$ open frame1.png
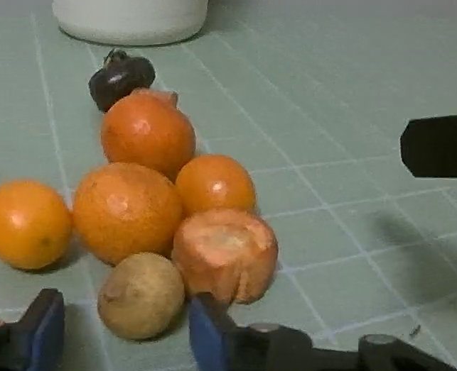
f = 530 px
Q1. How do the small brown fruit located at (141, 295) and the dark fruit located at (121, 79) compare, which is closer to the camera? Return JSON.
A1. {"estimate": "small brown fruit"}

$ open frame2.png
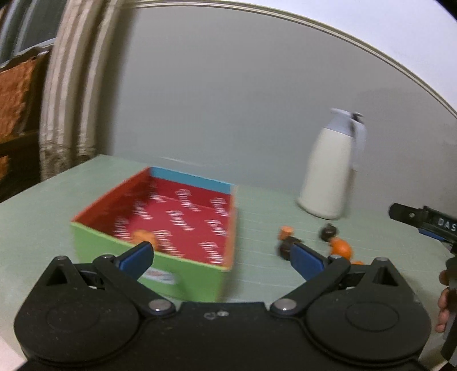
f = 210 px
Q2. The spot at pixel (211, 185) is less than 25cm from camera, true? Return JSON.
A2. {"estimate": false}

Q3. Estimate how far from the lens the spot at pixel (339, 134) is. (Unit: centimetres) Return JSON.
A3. {"estimate_cm": 41.9}

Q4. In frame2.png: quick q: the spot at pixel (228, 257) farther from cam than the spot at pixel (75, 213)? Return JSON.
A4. {"estimate": false}

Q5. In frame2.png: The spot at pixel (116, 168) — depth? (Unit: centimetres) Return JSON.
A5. {"estimate_cm": 50.5}

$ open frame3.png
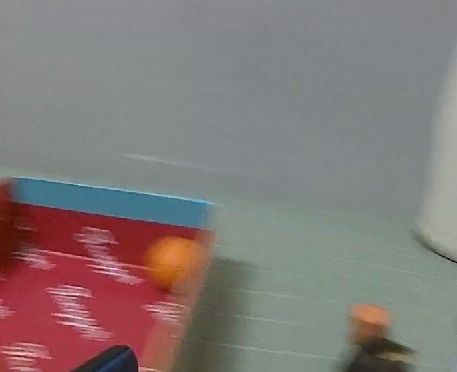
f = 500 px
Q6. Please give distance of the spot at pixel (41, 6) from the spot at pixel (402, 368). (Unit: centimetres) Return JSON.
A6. {"estimate_cm": 55.9}

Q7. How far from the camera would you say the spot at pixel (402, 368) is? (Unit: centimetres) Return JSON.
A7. {"estimate_cm": 23.1}

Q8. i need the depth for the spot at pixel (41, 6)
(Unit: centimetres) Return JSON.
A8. {"estimate_cm": 55.7}

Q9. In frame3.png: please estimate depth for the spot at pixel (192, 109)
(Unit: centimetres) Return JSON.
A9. {"estimate_cm": 56.2}

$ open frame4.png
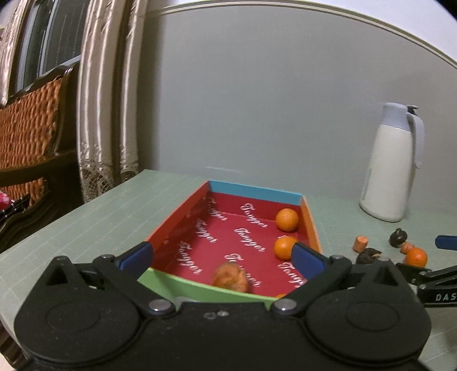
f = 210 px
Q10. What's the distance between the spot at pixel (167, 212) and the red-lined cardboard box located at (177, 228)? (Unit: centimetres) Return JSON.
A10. {"estimate_cm": 11.8}

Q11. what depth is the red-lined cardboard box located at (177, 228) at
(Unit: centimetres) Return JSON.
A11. {"estimate_cm": 25.6}

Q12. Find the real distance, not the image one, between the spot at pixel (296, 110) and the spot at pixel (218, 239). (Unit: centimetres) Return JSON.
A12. {"estimate_cm": 39.8}

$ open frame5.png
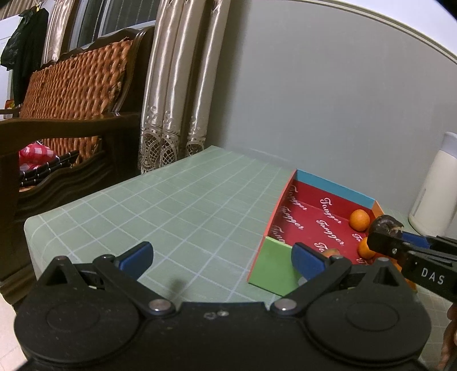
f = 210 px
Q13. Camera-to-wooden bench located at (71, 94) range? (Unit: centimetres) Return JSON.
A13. {"estimate_cm": 68.0}

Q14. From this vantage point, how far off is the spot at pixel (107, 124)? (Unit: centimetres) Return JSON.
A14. {"estimate_cm": 51.7}

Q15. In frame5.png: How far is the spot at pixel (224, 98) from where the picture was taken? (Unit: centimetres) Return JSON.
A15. {"estimate_cm": 61.3}

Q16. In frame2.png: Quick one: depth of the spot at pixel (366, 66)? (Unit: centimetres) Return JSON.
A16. {"estimate_cm": 46.8}

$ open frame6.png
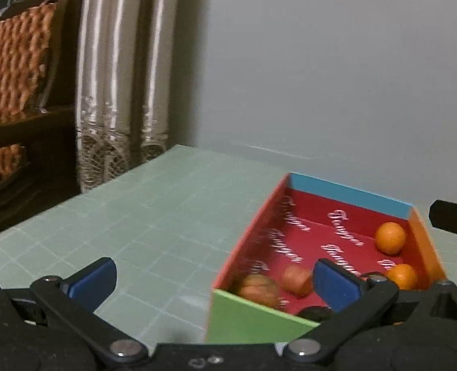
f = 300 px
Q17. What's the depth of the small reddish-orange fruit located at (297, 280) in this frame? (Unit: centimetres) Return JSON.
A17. {"estimate_cm": 24.3}

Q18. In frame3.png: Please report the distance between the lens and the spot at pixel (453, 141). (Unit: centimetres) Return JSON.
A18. {"estimate_cm": 39.9}

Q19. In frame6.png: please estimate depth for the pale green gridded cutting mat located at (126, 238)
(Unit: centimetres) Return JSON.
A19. {"estimate_cm": 29.3}

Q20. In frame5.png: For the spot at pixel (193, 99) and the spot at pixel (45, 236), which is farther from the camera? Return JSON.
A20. {"estimate": "spot at pixel (193, 99)"}

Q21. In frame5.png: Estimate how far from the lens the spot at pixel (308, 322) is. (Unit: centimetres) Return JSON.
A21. {"estimate_cm": 4.9}

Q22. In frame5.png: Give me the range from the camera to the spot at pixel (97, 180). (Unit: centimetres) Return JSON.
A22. {"estimate_cm": 58.8}

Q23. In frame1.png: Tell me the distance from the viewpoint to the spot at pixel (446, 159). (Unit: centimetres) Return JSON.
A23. {"estimate_cm": 15.1}

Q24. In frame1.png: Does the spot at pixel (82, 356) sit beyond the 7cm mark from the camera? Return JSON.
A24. {"estimate": true}

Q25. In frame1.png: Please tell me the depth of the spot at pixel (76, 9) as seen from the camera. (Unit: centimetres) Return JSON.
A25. {"estimate_cm": 37.1}

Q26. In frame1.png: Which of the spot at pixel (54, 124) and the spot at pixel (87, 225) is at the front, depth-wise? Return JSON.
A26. {"estimate": "spot at pixel (87, 225)"}

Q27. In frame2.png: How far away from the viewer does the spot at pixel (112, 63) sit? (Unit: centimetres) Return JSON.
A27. {"estimate_cm": 53.1}

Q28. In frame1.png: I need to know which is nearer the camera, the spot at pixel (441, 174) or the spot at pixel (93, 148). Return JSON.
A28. {"estimate": "spot at pixel (441, 174)"}

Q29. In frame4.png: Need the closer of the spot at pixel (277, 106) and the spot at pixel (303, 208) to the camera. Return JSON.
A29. {"estimate": "spot at pixel (303, 208)"}

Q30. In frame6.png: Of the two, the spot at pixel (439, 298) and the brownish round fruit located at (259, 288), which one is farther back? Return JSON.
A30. {"estimate": "brownish round fruit located at (259, 288)"}

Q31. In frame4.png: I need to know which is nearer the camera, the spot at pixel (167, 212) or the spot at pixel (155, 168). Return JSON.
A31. {"estimate": "spot at pixel (167, 212)"}

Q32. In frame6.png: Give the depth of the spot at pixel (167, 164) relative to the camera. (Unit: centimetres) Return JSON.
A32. {"estimate_cm": 50.7}

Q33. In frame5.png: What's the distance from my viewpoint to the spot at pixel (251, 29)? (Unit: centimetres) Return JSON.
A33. {"estimate_cm": 49.9}

